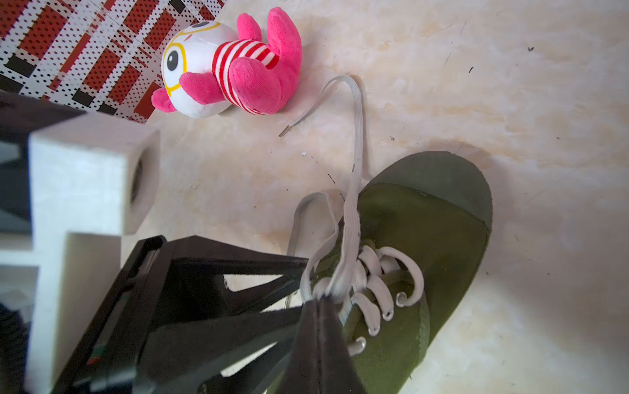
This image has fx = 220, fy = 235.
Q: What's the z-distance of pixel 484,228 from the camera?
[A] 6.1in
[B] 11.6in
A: A
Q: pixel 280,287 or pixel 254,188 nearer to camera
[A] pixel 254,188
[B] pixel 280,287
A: B
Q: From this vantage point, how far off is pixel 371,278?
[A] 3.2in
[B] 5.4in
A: B
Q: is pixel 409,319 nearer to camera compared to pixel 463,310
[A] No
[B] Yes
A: B
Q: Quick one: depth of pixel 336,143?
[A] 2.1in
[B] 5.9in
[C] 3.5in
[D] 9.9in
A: D
